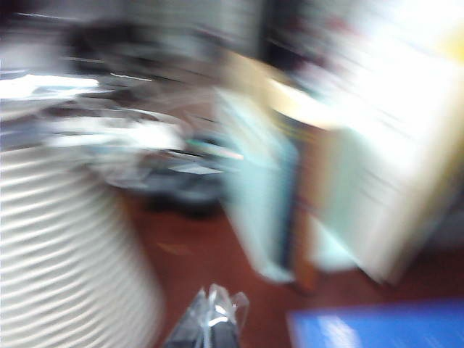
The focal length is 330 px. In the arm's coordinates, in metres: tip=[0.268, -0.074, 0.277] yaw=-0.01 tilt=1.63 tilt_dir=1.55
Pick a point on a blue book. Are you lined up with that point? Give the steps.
Blue book: at (376, 326)
Where the gripper would land if lowered straight down: below the image
Error right in the image ≈ 0.129 m
Error up in the image ≈ 0.172 m
Image right, in the arm's axes = (cos(yaw), sin(yaw)) = (cos(-0.01), sin(-0.01)) = (1.000, -0.010)
Image up, in the arm's axes = (-sin(yaw), cos(yaw)) = (0.010, 1.000)
Move = error right * image right + error up * image up = 0.129 * (1.000, -0.010) + 0.172 * (0.010, 1.000) = (0.131, 0.171) m
New position = tip + move = (0.268, -0.074) + (0.131, 0.171) = (0.399, 0.097) m
Length of the move = sqrt(0.131^2 + 0.171^2) = 0.215 m
Lined up (within 0.02 m)? 0.215 >= 0.02, so no
